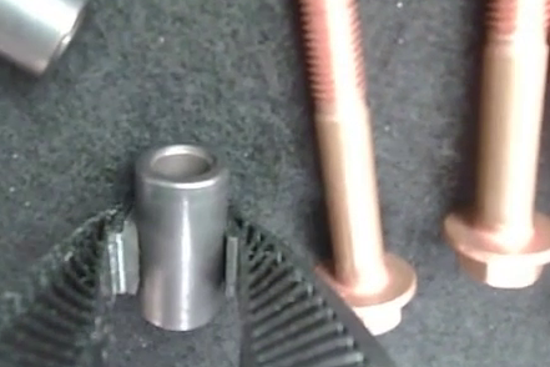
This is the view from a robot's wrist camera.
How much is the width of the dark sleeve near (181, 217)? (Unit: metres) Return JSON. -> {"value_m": 0.018}
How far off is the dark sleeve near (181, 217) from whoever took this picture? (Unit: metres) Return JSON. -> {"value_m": 0.111}
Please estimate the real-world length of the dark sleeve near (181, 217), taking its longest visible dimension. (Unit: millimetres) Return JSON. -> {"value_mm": 40}
